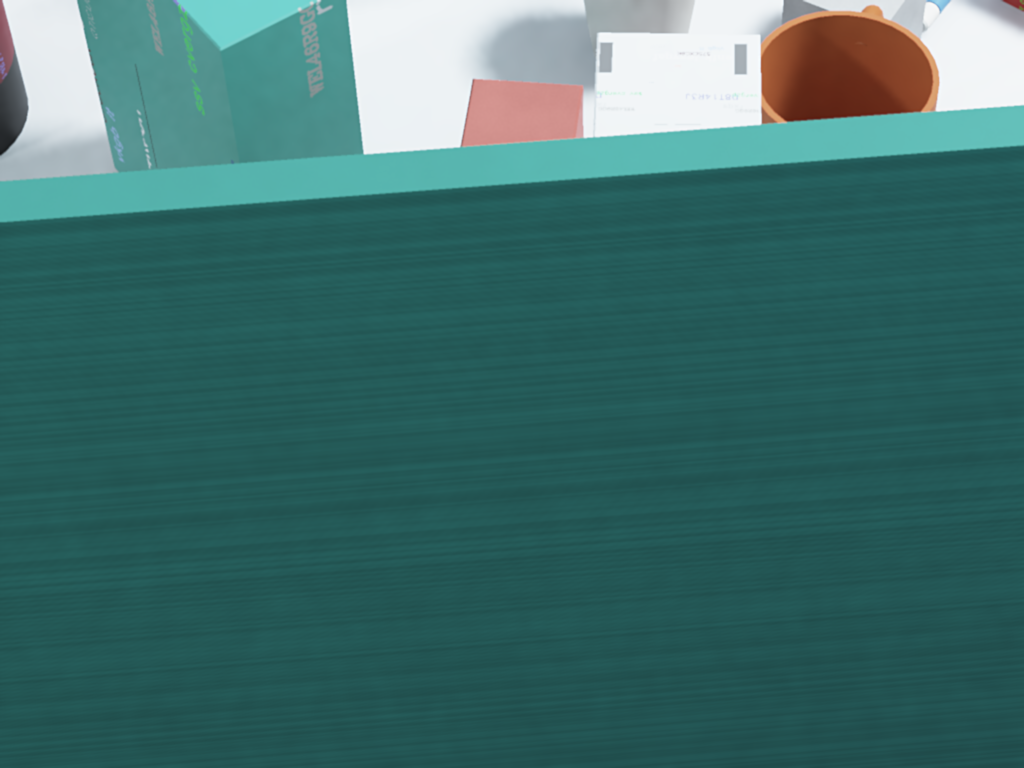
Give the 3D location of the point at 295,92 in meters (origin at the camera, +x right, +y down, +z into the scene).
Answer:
(-0.090, -0.121, 1.057)

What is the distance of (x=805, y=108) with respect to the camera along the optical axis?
118.5cm

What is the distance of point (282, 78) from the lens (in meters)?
1.05

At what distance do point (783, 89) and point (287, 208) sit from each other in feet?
1.10

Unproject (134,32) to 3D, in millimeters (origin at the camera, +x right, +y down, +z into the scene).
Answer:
(-164, -152, 1099)

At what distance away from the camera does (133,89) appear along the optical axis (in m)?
1.14

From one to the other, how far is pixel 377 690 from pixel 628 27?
341mm

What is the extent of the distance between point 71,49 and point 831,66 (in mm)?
392

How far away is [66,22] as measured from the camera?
1.30 meters

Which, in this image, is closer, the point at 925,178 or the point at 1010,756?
the point at 925,178

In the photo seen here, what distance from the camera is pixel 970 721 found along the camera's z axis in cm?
123.7

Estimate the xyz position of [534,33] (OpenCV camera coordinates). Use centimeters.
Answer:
(1.1, -17.8, 128.7)

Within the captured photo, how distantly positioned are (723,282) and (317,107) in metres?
0.21

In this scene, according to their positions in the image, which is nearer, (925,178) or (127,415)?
(925,178)

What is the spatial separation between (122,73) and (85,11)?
0.03 meters

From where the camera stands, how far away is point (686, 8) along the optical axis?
1.23 m

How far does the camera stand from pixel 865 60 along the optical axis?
1.16m

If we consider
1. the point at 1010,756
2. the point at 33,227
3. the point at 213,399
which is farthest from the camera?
the point at 1010,756

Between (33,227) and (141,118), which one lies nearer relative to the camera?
(33,227)

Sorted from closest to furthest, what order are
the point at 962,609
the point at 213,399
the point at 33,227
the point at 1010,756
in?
the point at 33,227 < the point at 213,399 < the point at 962,609 < the point at 1010,756

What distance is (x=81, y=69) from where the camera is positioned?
4.203ft

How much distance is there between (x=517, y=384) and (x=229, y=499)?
136mm

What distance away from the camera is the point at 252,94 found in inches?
40.99
